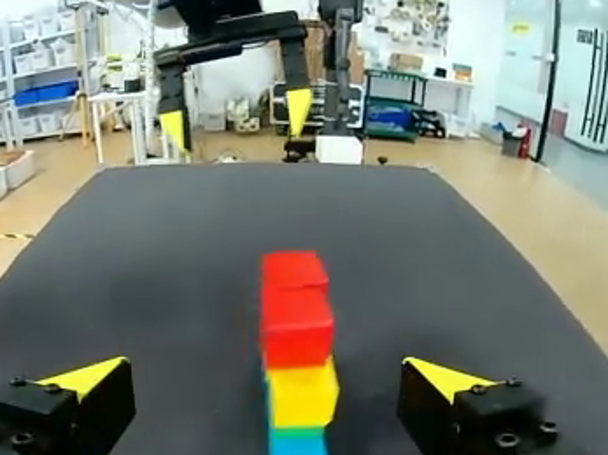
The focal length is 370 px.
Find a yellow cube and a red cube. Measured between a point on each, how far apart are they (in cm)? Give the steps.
Yellow cube: at (300, 394), depth ≈ 16.8 cm
Red cube: at (296, 321), depth ≈ 16.4 cm
Offset across the image ≈ 3.8 cm
Depth offset = 16.8 − 16.4 = 0.4 cm
Straight-line distance = √(offset across the image² + depth offset²) = √(3.8² + 0.4²) = 3.8 cm
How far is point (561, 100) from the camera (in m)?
3.155
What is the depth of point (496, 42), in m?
3.885
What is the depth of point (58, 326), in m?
0.304
